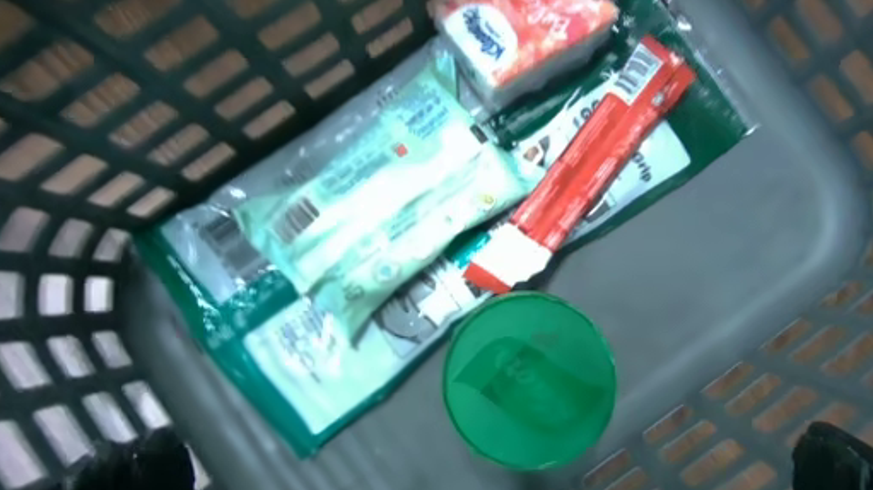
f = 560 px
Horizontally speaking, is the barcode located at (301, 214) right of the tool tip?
no

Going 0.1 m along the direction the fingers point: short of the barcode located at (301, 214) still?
yes

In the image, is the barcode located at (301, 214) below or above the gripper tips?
above

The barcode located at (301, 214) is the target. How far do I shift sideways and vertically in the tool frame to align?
left by 0.095 m, down by 0.021 m

